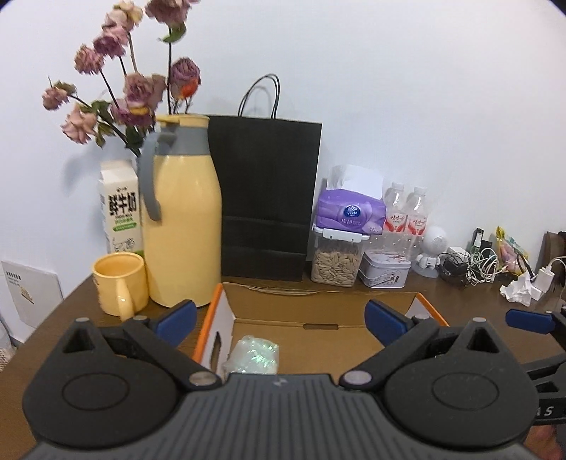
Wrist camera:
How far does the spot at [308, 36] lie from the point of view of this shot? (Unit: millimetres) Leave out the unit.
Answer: 490
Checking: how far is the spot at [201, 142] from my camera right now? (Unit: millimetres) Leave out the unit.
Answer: 375
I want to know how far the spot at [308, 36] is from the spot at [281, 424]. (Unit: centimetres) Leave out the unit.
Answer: 68.2
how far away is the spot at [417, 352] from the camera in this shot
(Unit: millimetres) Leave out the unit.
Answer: 72
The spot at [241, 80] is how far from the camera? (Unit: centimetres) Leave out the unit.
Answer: 52.5
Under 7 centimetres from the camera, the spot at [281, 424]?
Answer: yes
